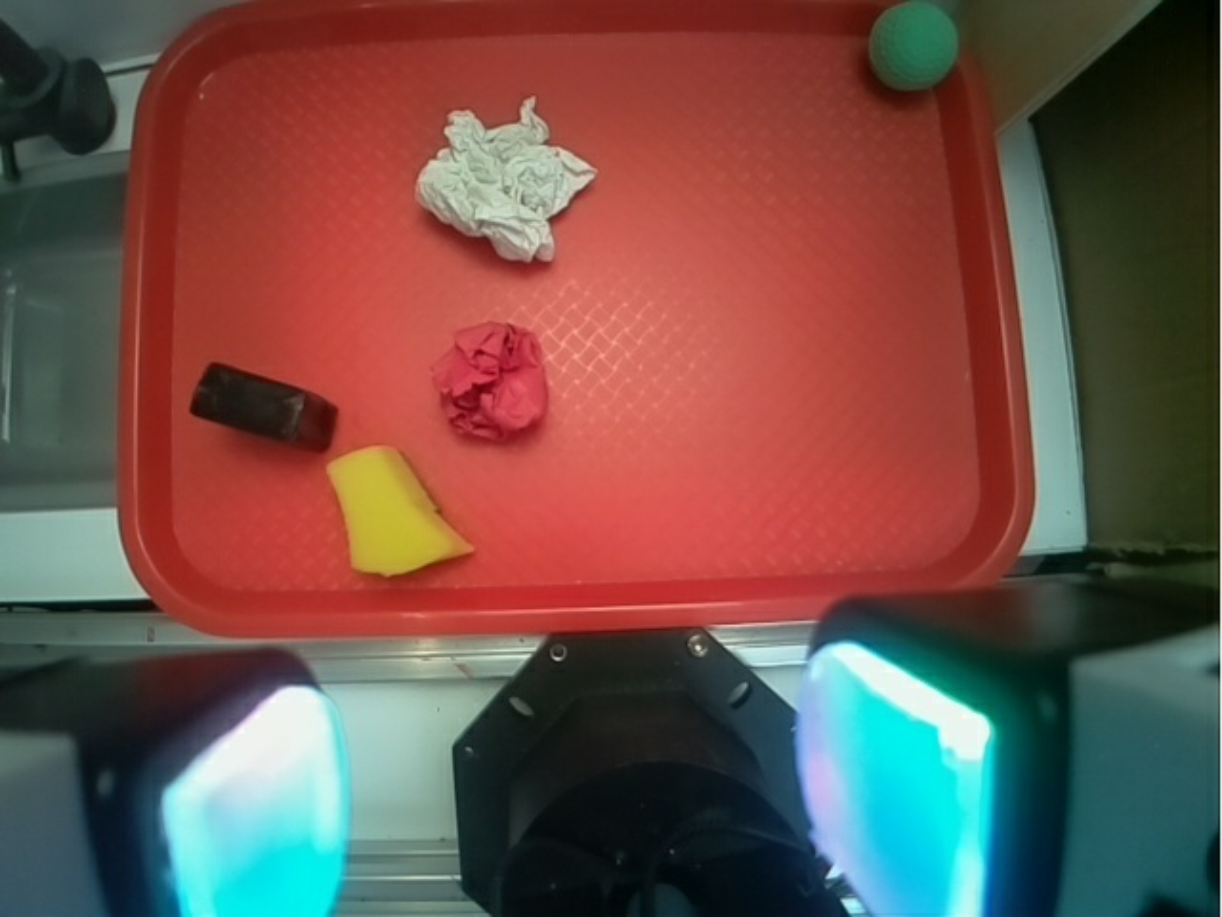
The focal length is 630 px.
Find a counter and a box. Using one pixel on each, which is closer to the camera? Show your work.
Counter: at (380, 679), depth ≈ 27.9 cm
Box: at (264, 404), depth ≈ 24.1 cm
Compare the depths: 24.1 < 27.9
Answer: box
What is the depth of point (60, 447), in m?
0.28
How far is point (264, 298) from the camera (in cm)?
28.9
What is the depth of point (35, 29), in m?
0.28
